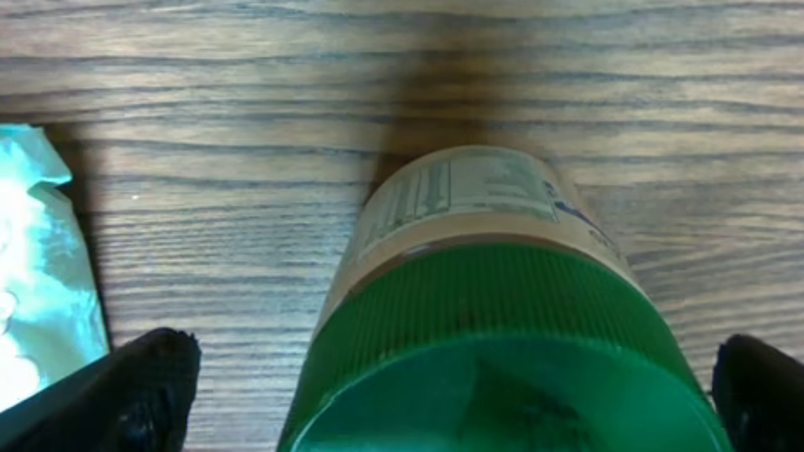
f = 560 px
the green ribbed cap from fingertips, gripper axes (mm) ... right 5, then up 22, then back 22
